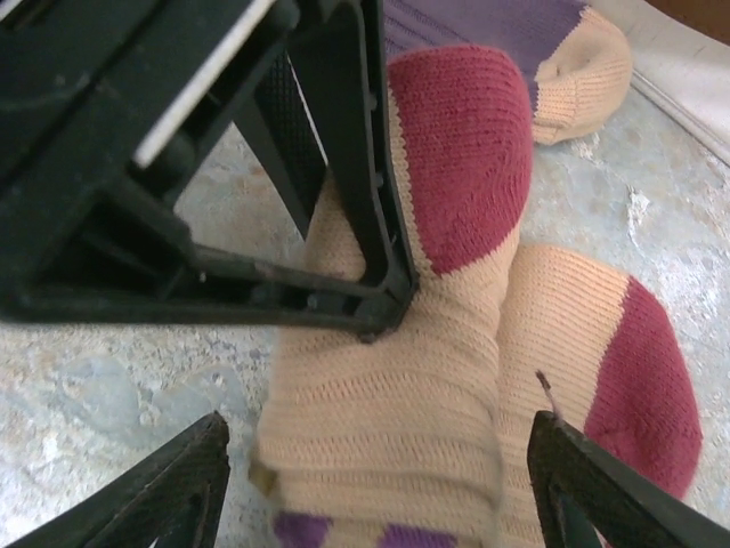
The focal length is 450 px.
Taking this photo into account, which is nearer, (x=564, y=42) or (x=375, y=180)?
(x=375, y=180)

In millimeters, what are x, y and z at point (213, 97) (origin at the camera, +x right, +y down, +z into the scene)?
(-17, -20, 49)

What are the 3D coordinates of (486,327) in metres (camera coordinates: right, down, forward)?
(0.025, 0.011, 0.097)

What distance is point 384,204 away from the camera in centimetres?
8.7

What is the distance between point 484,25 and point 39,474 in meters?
0.205

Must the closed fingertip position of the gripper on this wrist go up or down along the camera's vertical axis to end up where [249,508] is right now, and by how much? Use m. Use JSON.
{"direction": "down", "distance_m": 0.023}

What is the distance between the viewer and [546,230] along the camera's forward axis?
158 mm

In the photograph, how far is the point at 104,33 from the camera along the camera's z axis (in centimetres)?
3.3

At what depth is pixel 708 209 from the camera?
0.583ft

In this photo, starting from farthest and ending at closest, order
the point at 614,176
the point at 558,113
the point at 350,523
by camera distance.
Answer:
the point at 614,176, the point at 558,113, the point at 350,523

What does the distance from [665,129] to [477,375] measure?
0.553 ft

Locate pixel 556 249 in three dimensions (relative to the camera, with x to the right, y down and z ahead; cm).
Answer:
(5.5, -0.7, 13.1)

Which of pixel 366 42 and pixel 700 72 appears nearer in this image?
pixel 366 42

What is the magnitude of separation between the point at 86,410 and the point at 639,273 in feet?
0.582

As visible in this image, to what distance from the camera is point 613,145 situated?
0.593 ft

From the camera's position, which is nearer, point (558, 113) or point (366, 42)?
point (366, 42)

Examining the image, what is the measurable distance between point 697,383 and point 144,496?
16.4 cm

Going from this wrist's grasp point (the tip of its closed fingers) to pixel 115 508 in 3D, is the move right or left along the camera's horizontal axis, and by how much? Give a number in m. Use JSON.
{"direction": "left", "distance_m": 0.036}

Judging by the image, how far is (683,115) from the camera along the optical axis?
0.188 m

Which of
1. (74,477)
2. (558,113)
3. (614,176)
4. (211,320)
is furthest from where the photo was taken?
(614,176)

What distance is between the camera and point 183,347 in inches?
4.71

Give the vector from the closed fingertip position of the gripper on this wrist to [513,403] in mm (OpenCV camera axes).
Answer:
(35, -2, 19)

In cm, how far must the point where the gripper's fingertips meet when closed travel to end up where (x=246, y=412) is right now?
4.0

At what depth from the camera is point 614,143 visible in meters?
0.182

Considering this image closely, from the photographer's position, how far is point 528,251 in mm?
130

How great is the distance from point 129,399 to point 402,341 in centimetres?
7.3

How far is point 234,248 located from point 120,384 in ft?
0.154
